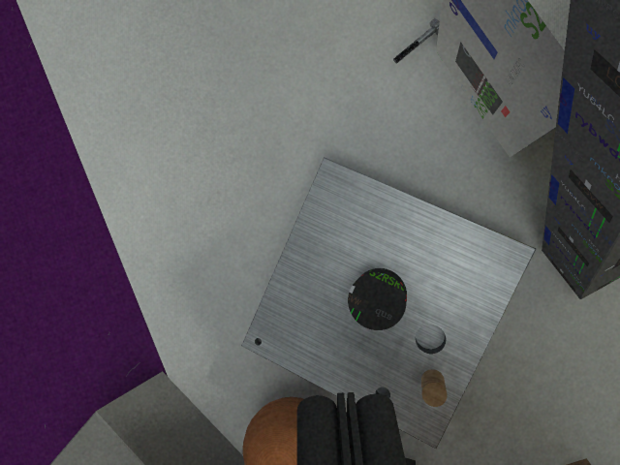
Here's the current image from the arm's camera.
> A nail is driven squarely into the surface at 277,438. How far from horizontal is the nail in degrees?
Approx. 55°
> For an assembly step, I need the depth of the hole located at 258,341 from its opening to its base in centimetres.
Approx. 0.7 cm
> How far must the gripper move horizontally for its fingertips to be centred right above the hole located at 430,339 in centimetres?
Approx. 3.0 cm
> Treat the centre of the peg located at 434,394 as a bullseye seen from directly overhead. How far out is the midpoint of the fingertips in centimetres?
Approx. 4.5 cm
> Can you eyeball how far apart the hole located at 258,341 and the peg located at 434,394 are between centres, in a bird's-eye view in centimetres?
Approx. 10.3 cm
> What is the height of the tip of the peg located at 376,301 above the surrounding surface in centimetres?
Approx. 2.4 cm
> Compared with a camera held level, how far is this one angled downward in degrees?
Approx. 78°
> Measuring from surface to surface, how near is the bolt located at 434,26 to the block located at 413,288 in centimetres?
Approx. 7.0 cm
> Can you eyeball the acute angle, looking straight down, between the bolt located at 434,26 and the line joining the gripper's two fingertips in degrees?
Approx. 36°
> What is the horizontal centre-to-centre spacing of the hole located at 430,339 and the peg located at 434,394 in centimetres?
Approx. 2.3 cm
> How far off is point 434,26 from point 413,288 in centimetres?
Approx. 15.5 cm
